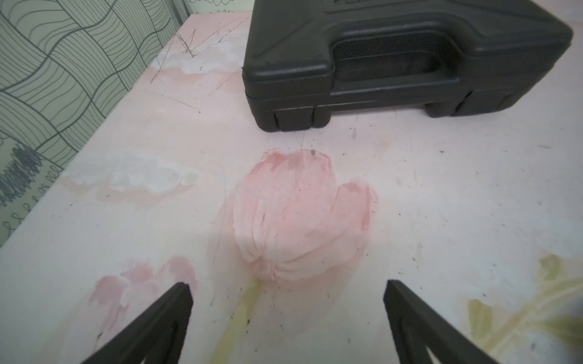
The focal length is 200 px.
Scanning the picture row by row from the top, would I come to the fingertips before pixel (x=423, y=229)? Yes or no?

No.

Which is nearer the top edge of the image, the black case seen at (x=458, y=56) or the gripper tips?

The black case seen at (x=458, y=56) is nearer the top of the image than the gripper tips.

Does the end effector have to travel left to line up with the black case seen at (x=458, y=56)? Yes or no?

no

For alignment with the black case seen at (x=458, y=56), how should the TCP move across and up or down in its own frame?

The gripper should go 124 millimetres right and 95 millimetres up.

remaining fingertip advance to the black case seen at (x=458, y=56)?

About 107 millimetres along the axis.

